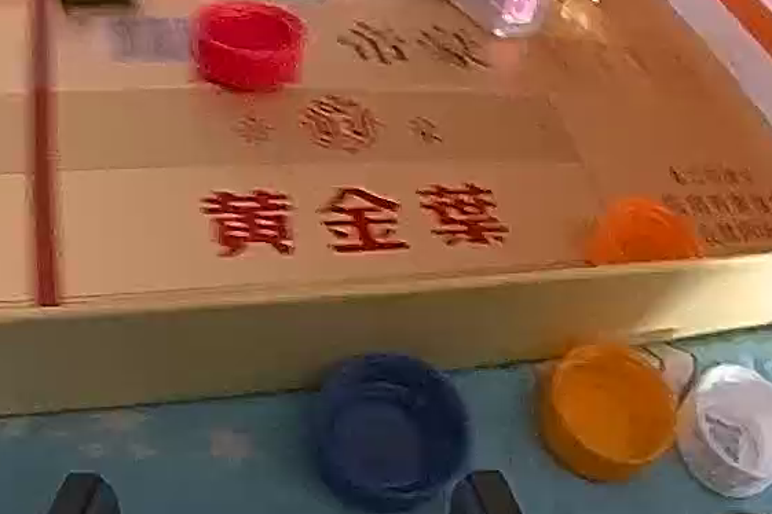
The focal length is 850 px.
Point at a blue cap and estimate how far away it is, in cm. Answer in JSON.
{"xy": [386, 428], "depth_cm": 16.2}
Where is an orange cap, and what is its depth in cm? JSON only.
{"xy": [600, 403], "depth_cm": 17.4}
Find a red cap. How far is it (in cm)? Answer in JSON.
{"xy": [241, 43], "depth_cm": 23.1}
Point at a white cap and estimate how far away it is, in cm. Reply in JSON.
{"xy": [738, 433], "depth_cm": 17.3}
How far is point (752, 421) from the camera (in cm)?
17.5
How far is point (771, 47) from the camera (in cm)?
27.7
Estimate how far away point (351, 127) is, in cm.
22.2
